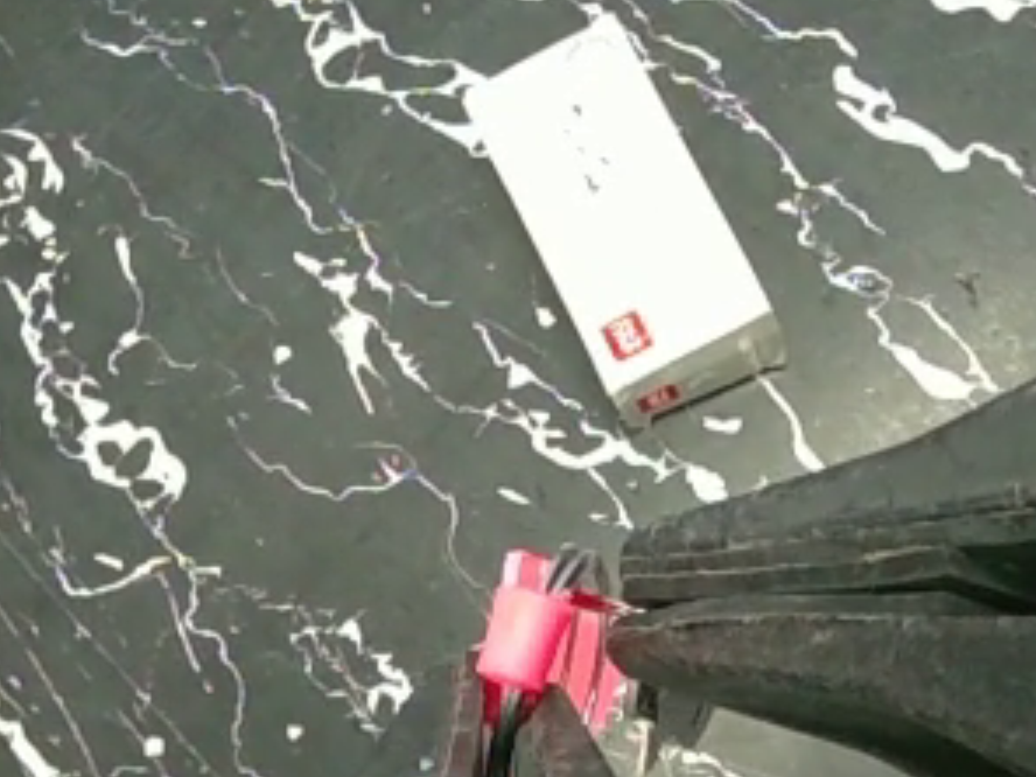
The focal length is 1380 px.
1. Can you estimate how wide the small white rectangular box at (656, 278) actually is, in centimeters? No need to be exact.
about 5 cm
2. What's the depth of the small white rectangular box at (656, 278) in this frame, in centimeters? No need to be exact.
about 40 cm
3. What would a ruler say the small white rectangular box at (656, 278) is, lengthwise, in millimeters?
about 116 mm
